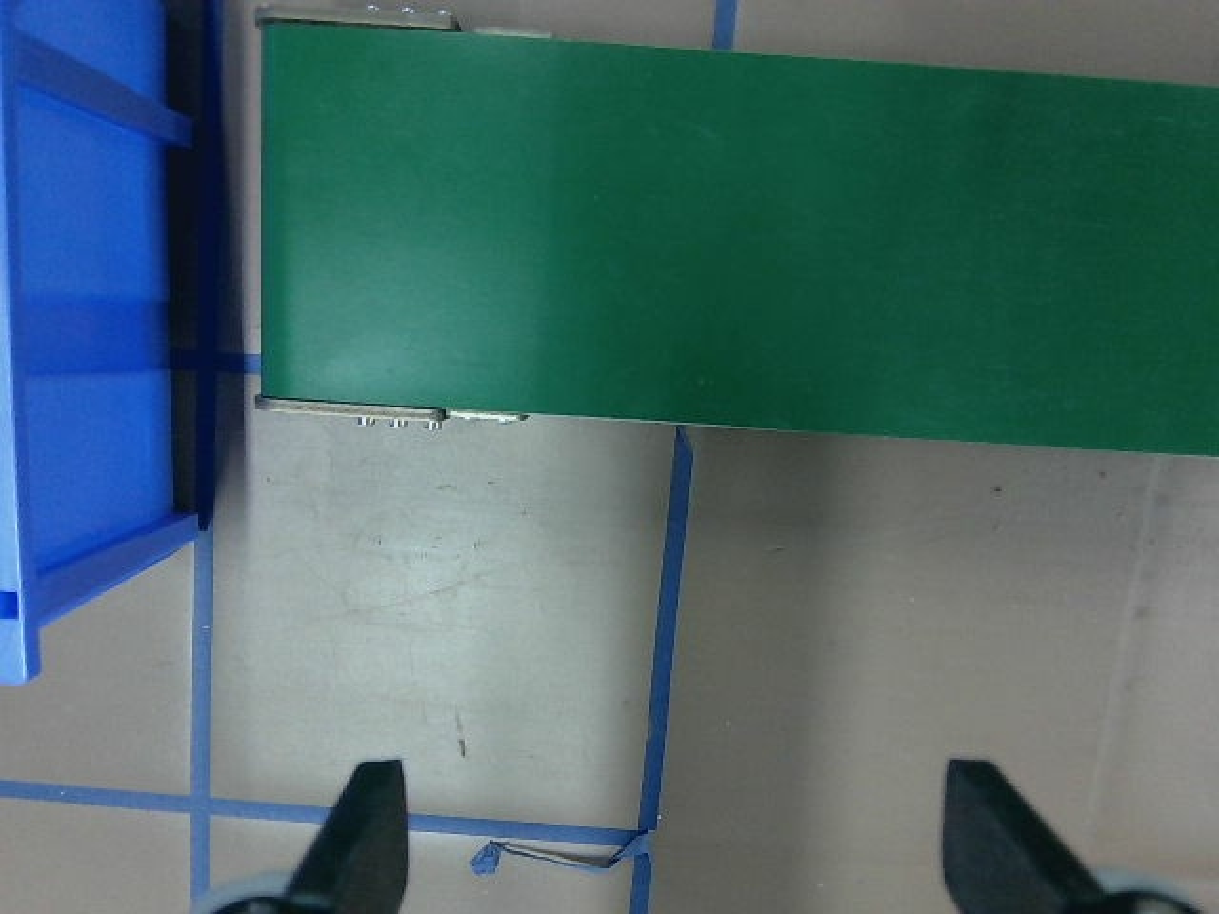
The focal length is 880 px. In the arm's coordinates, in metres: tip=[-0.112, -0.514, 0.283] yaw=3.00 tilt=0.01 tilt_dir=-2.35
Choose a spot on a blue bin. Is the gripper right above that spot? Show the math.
Blue bin: at (86, 465)
Going straight down, the gripper lands at: (638, 515)
Gap right in the image ≈ -0.229 m
Gap up in the image ≈ 0.039 m
Image right, in the arm's axes = (cos(yaw), sin(yaw)) = (cos(3.00), sin(3.00)) = (-0.990, 0.141)
Image up, in the arm's axes = (-sin(yaw), cos(yaw)) = (-0.141, -0.990)
Move = gap right * image right + gap up * image up = -0.229 * (-0.990, 0.141) + 0.039 * (-0.141, -0.990) = (0.221, -0.071) m
Target = tip + move = (-0.112, -0.514) + (0.221, -0.071) = (0.109, -0.585) m
Distance to move = sqrt(0.221^2 + (-0.071)^2) = 0.232 m
Lined up (within 0.02 m)? 0.232 >= 0.02, so no
